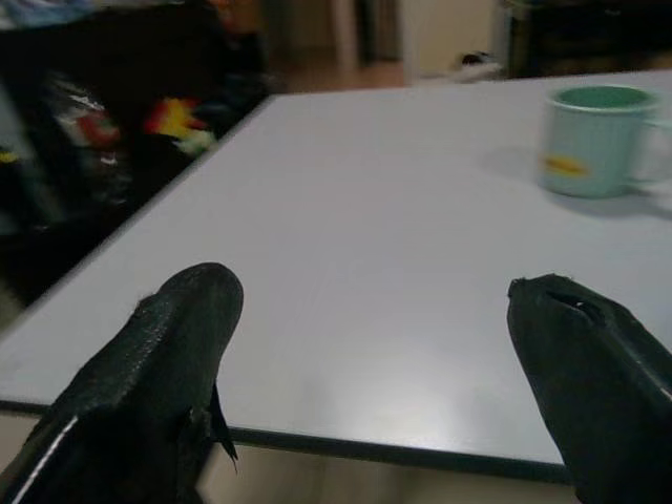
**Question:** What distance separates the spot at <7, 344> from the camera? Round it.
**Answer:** 33 cm

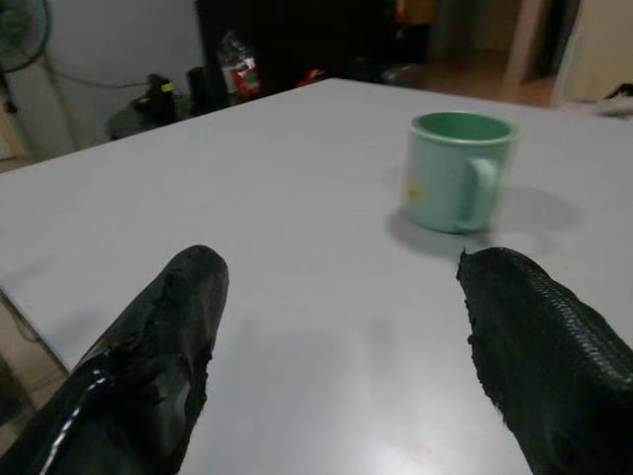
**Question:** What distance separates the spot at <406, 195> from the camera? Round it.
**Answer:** 35 cm

